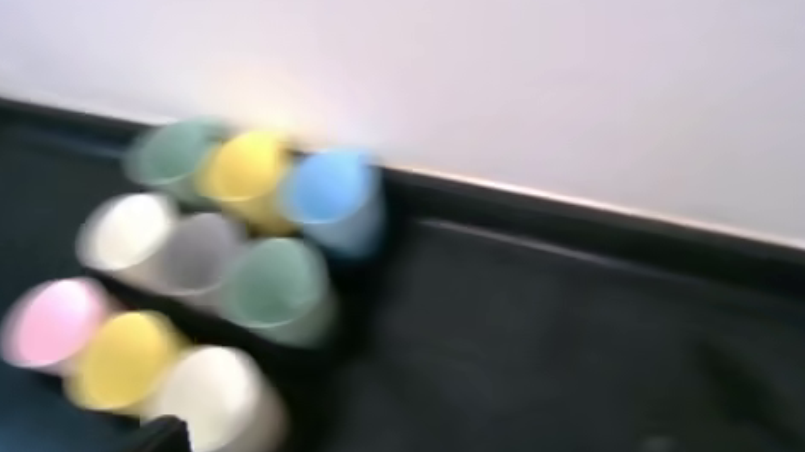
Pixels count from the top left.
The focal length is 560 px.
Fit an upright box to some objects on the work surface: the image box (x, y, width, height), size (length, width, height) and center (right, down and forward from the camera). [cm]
1. green cup: [218, 237, 120, 111]; [7.9, 7.3, 8.6]; [-8.5, 6.6, 45.1] cm
2. blue cup: [281, 148, 104, 113]; [8.1, 8.0, 8.4]; [-4.7, -0.8, 49.0] cm

